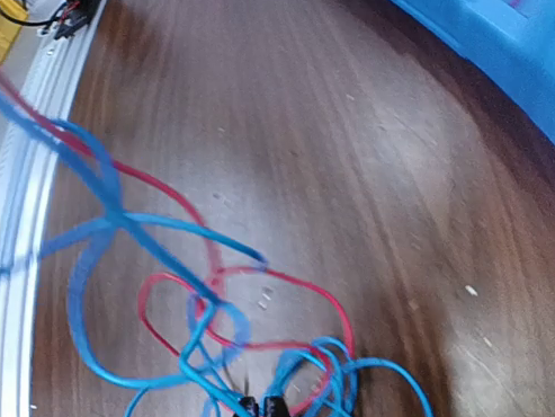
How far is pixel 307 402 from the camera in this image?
0.476ft

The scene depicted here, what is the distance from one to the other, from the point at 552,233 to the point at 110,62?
0.366 m

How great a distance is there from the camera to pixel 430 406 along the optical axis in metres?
0.127

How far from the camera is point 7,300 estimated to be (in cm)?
25.0

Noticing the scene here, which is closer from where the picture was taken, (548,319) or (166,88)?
(548,319)

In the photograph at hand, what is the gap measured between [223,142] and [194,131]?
27 millimetres

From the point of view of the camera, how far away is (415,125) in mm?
177

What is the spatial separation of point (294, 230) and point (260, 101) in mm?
87

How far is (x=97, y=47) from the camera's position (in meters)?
0.354

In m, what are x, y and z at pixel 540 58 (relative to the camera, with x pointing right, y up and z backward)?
(0.091, 0.051, -0.103)

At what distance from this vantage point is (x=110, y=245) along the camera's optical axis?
0.735 ft

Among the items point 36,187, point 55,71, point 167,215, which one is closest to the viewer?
point 167,215

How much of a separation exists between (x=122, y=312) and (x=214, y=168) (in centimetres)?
9.9

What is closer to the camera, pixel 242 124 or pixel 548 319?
pixel 548 319

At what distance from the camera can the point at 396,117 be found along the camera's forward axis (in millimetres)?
183

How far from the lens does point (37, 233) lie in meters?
0.264

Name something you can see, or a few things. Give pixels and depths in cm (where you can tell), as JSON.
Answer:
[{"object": "aluminium rail", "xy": [12, 236], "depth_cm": 27.9}, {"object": "blue cable", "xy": [191, 360]}]

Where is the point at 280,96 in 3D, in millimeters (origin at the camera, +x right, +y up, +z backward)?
(2, 66, -218)
